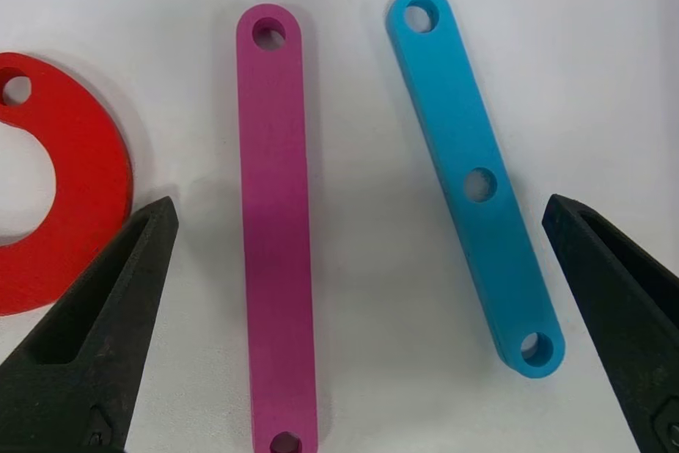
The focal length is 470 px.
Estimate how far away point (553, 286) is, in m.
0.144
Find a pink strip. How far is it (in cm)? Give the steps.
Pixel: (276, 214)
Edge pixels: (243, 241), (309, 239)
Apparent span = sqrt((309 - 243)**2 + (241 - 239)**2) = 66 px
Real span ~ 1.7 cm
Distance = focal length * real span / apparent span = 470 * 1.7 / 66 = 12.1 cm
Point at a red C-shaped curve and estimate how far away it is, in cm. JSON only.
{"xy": [28, 269], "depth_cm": 12.3}
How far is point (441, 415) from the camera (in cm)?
14.0
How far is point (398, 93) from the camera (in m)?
0.140
